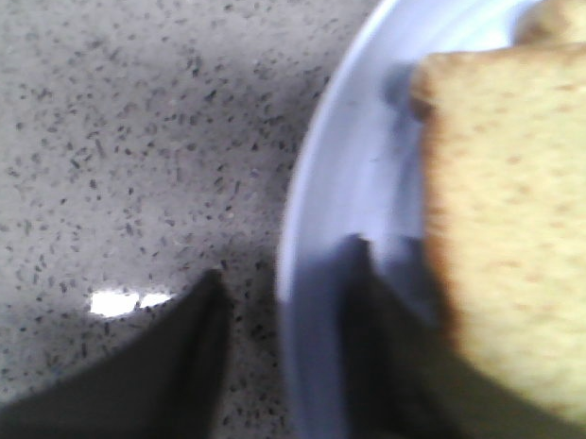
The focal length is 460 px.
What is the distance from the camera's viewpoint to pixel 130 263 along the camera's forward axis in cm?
13.3

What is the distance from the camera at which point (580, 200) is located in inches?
4.27

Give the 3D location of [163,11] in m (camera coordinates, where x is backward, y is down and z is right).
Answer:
(-0.135, -0.061, -0.038)

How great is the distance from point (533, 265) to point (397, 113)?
0.051 meters

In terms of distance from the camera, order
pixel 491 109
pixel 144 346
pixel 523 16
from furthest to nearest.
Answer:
pixel 523 16 → pixel 491 109 → pixel 144 346

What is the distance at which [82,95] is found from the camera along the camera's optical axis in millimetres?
133

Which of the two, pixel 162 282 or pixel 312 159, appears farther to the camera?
pixel 162 282

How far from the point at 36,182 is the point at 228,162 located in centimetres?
5.4

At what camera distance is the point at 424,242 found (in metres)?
0.117

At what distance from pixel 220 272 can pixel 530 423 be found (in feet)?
0.288

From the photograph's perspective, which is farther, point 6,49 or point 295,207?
point 6,49

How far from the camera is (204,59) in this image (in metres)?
0.136

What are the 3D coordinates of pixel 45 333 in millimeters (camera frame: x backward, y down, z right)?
(-131, 32, -69)

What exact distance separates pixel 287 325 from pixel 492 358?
48 millimetres

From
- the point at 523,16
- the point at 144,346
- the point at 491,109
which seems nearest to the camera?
the point at 144,346

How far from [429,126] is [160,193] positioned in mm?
76

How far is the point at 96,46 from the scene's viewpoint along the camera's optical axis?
134mm

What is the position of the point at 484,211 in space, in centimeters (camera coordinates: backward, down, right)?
(-10.8, -0.2, 4.4)

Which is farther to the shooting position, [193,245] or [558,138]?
[193,245]

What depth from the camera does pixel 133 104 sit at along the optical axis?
0.134 m

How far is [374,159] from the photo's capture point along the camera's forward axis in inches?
4.93

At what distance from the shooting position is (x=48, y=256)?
0.432 feet

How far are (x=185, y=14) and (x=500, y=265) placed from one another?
0.110m
